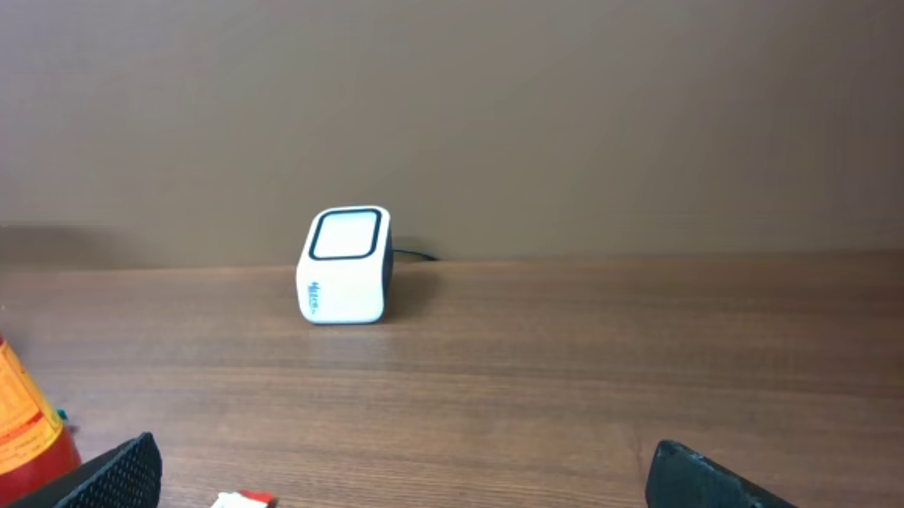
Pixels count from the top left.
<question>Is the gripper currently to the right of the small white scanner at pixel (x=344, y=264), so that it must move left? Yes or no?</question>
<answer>yes</answer>
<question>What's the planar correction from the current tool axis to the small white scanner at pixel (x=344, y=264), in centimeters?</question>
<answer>left: 6.3 cm; down: 12.7 cm</answer>
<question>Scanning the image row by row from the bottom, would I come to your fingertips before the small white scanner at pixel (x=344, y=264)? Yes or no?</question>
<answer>yes</answer>
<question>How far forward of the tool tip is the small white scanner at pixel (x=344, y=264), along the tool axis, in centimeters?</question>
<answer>about 39.5 cm</answer>
